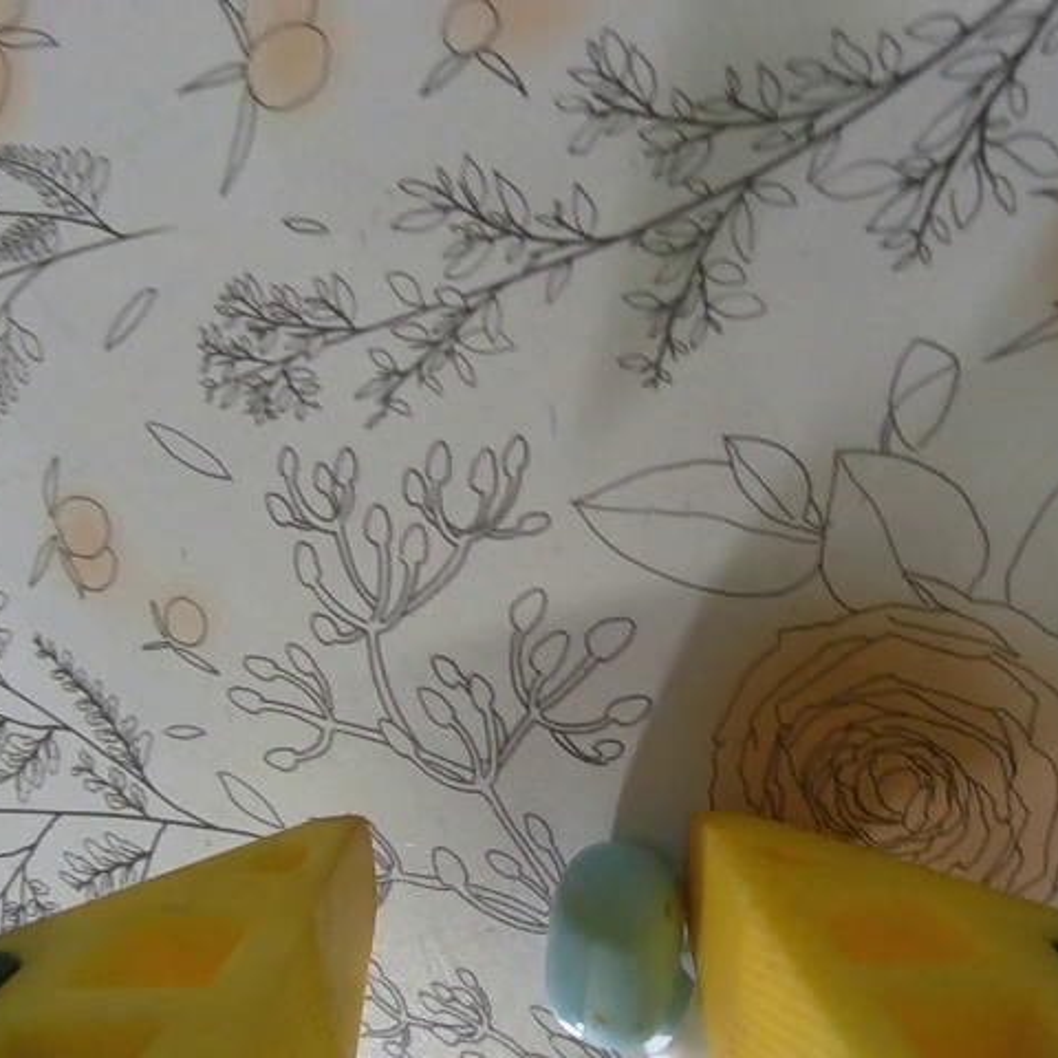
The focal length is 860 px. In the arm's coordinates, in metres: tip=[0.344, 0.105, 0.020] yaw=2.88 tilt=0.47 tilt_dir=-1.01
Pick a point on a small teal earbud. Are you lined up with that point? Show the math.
Small teal earbud: pixel (618, 981)
Going straight down, the gripper lands at: (556, 820)
Offset right in the picture ≈ 0.010 m
Offset up in the picture ≈ -0.014 m
Picture right, in the arm's axes = (cos(yaw), sin(yaw)) = (cos(2.88), sin(2.88)) = (-0.966, 0.259)
Picture up, in the arm's axes = (-sin(yaw), cos(yaw)) = (-0.259, -0.966)
Move = offset right × picture right + offset up × picture up = 0.010 × (-0.966, 0.259) + (-0.014) × (-0.259, -0.966) = (-0.006, 0.016) m
New position = tip + move = (0.344, 0.105) + (-0.006, 0.016) = (0.338, 0.121) m
Distance to move = √((-0.006)² + 0.016²) = 0.017 m
Lined up (within 0.02 m)? 0.017 < 0.02, so yes
